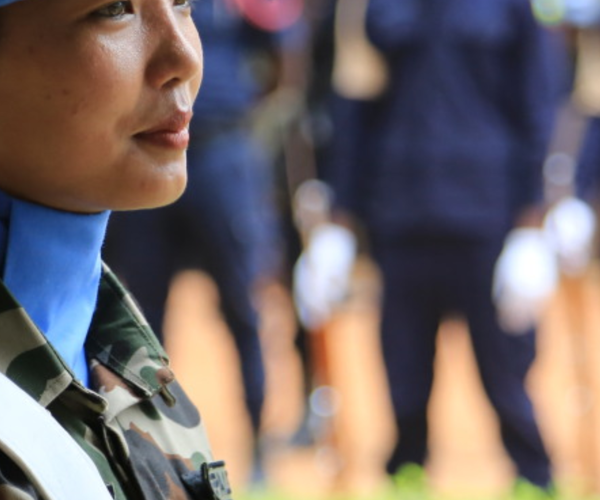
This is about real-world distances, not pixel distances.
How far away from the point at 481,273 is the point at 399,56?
0.70 meters

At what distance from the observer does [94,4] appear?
2.43 meters

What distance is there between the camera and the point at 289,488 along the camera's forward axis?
42.0 feet

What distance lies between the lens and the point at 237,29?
1235 centimetres

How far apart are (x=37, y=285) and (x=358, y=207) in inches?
353

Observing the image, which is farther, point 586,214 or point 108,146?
point 586,214

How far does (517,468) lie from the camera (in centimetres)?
1076

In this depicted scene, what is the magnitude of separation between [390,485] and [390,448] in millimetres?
2723

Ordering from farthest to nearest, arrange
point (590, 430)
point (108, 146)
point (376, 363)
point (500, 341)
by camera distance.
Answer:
point (376, 363) → point (590, 430) → point (500, 341) → point (108, 146)

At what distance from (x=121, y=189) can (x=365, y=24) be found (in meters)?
8.61

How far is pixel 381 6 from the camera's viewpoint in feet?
36.2

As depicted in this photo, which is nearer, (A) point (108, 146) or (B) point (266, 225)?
(A) point (108, 146)

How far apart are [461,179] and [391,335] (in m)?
0.56

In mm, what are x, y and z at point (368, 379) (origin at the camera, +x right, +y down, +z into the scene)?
(351, 661, 18828)

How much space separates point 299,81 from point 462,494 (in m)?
4.15

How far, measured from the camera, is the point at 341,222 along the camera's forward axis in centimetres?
1215

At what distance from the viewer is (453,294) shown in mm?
11020

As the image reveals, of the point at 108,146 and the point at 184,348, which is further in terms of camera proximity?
the point at 184,348

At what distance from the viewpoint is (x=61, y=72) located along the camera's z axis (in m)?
2.44

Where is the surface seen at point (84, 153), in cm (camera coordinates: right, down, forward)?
(-15, -7, 249)

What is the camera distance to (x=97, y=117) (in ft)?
8.11

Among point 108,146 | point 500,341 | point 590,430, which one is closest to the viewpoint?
point 108,146

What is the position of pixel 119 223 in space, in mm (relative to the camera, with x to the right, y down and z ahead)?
(-593, -87, 12106)
